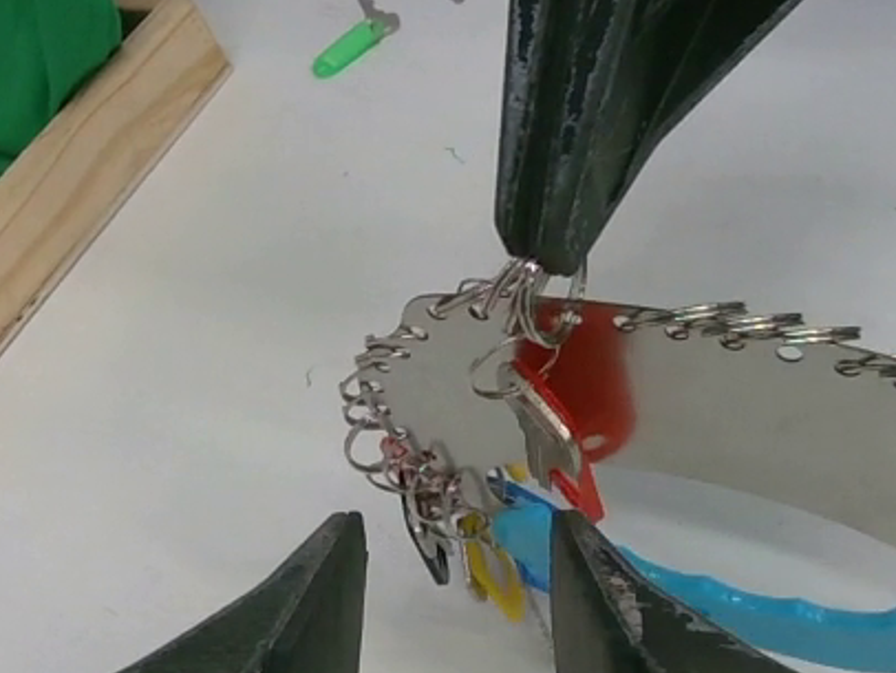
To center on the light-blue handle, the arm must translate right.
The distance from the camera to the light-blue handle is 8.2 inches.
